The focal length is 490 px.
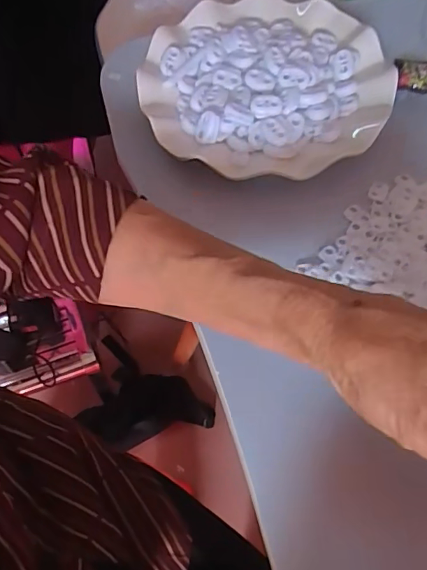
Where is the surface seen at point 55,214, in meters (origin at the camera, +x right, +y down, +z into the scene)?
(-0.085, -0.036, 0.269)

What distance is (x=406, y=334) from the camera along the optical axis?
0.179 m

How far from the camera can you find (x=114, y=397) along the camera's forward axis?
0.976 meters

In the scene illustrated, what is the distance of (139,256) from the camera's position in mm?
250

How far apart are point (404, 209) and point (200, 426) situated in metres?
0.740

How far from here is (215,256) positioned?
234 mm

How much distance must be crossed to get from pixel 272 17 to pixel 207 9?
0.051m

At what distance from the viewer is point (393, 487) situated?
256mm

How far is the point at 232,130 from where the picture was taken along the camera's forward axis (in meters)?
0.356

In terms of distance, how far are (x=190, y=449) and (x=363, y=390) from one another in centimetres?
83.7

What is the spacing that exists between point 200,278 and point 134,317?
2.554 feet

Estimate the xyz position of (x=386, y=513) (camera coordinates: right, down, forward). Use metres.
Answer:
(0.092, 0.123, 0.249)

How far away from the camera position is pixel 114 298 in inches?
10.84

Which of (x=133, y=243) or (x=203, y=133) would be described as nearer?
(x=133, y=243)

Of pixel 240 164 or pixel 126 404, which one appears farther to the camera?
pixel 126 404

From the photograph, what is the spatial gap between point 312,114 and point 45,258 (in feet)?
0.680

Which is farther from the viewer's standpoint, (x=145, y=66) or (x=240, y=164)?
(x=145, y=66)

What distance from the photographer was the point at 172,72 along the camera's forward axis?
0.389 metres

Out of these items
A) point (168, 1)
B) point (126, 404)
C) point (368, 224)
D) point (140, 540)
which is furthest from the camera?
point (126, 404)

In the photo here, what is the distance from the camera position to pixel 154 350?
101.1 centimetres

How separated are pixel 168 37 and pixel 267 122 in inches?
4.42

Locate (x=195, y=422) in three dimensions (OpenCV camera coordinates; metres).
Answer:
(-0.037, 0.279, 0.952)

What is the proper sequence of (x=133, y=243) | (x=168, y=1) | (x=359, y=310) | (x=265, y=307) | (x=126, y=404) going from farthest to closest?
(x=126, y=404) > (x=168, y=1) > (x=133, y=243) > (x=265, y=307) > (x=359, y=310)
